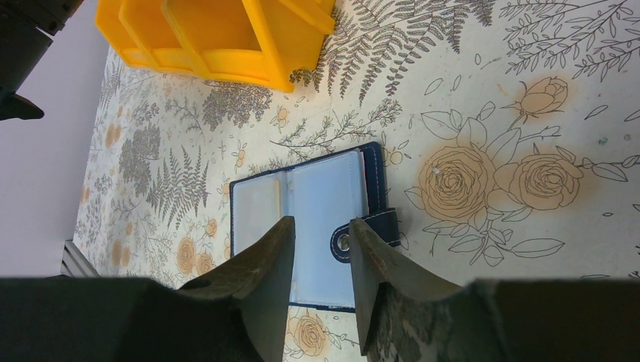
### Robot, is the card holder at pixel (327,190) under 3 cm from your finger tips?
No

